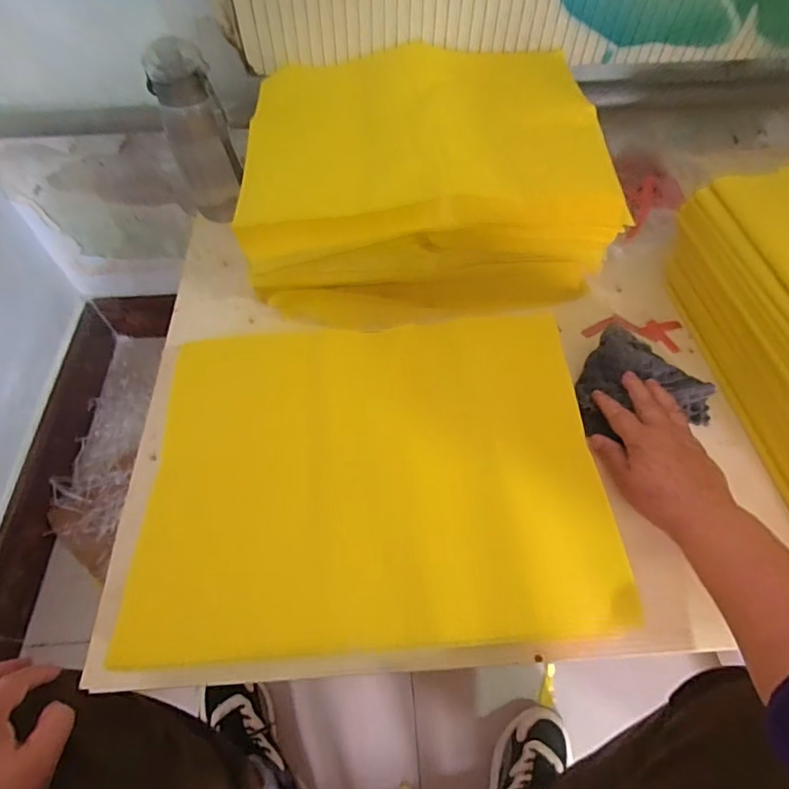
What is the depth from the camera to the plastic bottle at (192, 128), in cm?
57.8
